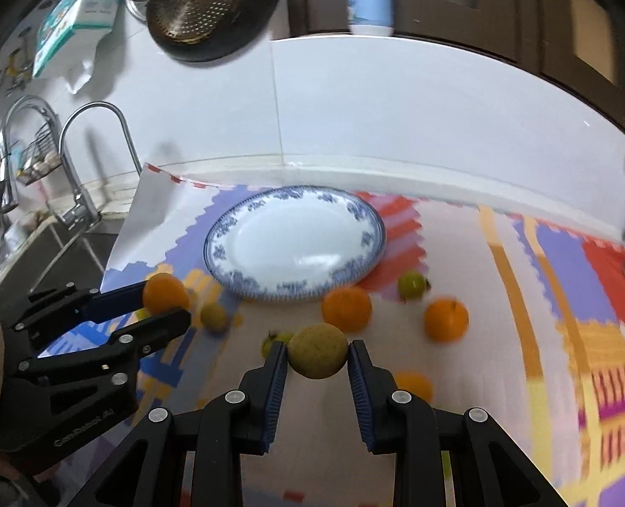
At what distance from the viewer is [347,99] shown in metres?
0.30

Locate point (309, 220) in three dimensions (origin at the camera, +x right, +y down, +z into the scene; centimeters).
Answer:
(-0.3, -4.3, 33.7)

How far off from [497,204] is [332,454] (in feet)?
1.27

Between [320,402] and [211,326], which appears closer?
[320,402]

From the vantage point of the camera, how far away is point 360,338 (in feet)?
0.68

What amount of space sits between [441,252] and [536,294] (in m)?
0.14

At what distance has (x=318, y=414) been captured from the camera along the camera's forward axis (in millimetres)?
160

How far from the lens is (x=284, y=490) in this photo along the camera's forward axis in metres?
0.12

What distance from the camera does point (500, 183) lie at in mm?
311

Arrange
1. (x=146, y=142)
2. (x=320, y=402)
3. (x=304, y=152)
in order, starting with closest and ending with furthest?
(x=320, y=402)
(x=304, y=152)
(x=146, y=142)

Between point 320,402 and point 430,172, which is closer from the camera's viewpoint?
point 320,402

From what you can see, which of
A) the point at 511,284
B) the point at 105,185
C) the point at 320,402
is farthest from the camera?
the point at 105,185

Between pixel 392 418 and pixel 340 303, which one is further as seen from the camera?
pixel 340 303

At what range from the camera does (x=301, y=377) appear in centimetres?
18.4

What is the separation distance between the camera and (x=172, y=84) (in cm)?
32.2

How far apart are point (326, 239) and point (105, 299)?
236 mm

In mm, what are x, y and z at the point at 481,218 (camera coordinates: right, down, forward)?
(245, -56, 322)

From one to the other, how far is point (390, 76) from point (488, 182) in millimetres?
206

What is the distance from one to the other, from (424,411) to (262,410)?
0.05 meters

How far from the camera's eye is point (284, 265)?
27.6 centimetres

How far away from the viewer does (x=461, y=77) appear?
23.7cm

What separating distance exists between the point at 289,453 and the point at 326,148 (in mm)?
366

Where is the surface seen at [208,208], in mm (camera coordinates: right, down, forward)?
(-167, -75, 393)
